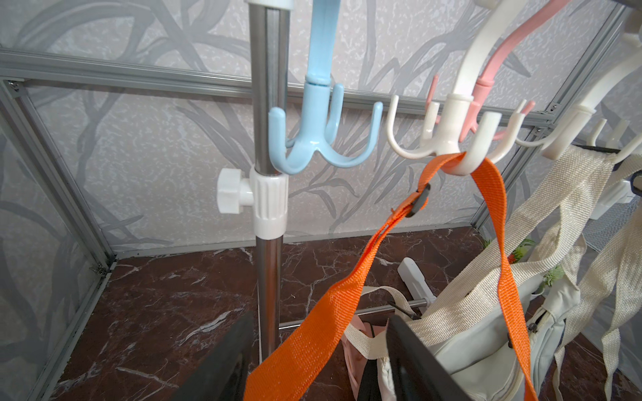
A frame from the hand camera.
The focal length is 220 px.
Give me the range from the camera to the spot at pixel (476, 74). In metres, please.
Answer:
The z-distance from the camera to the spot at pixel (476, 74) is 0.133 meters.
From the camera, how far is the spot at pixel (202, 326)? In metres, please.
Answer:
The distance between the lens and the spot at pixel (202, 326) is 0.450 meters.
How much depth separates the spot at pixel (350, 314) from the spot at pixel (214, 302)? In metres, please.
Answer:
With the spot at pixel (350, 314) set to zero depth, the spot at pixel (214, 302) sits at 0.370 meters.
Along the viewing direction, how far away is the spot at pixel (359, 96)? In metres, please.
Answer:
The range from the camera to the spot at pixel (359, 96) is 0.474 meters.
